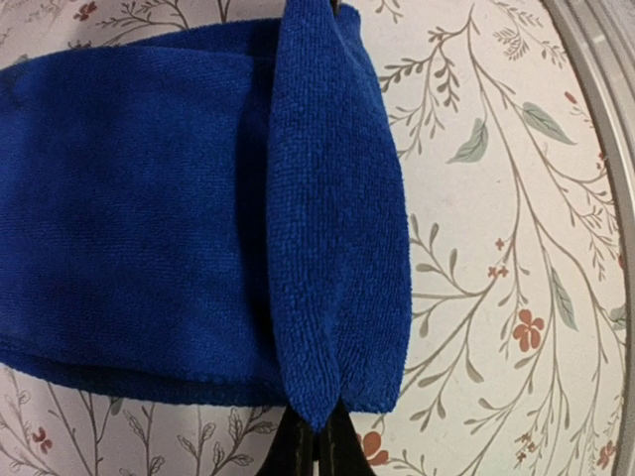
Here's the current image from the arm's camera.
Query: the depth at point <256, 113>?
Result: Roughly 10.9 cm from the viewpoint.
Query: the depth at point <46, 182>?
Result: Roughly 10.2 cm from the viewpoint.
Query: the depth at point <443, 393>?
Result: Roughly 10.4 cm from the viewpoint.
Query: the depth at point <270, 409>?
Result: Roughly 10.2 cm from the viewpoint.
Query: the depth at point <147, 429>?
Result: Roughly 9.8 cm from the viewpoint.
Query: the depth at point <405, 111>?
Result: Roughly 12.4 cm from the viewpoint.
